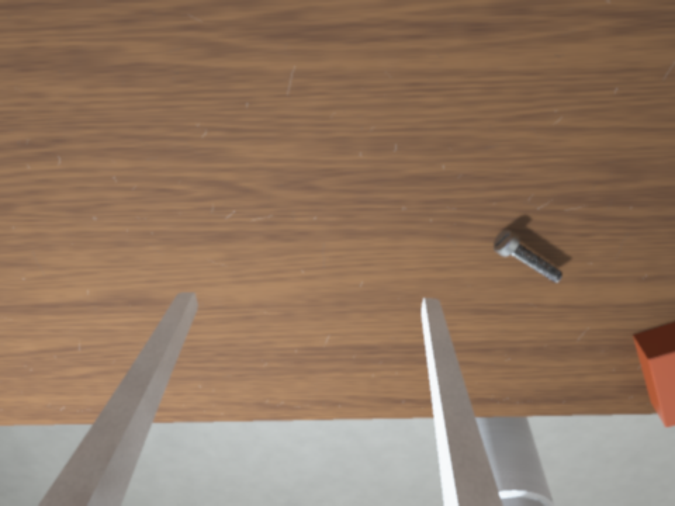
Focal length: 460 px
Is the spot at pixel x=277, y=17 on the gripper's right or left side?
left
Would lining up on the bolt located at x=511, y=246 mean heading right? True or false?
true
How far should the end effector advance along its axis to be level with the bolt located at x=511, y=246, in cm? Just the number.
10.8
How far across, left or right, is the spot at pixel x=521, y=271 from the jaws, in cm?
right by 11.2
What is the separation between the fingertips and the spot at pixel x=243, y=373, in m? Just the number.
0.238
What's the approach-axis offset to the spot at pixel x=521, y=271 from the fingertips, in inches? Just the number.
4.8
